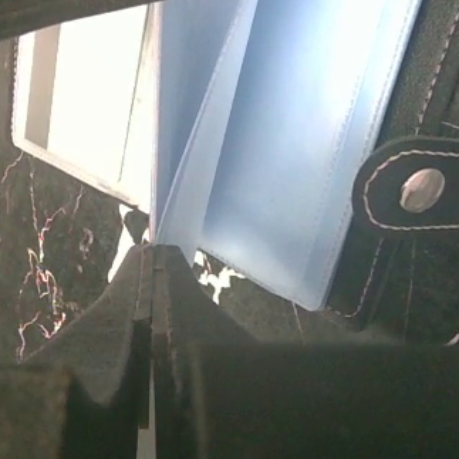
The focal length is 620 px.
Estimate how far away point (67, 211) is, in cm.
24.1
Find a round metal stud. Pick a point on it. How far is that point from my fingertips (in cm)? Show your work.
Where the fingertips would meet: pixel (155, 257), depth ≈ 14.9 cm
Round metal stud: pixel (424, 186), depth ≈ 11.7 cm
Forward = object depth - fingertip depth = 11.7 - 14.9 = -3.2 cm
Right of the fingertips ≈ 5.2 cm
Down from the fingertips ≈ -1.7 cm
Straight-line distance = √(forward² + right² + down²) = √((-3.2)² + 5.2² + (-1.7)²) = 6.3 cm
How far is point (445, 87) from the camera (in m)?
0.14
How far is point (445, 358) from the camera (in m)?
0.03
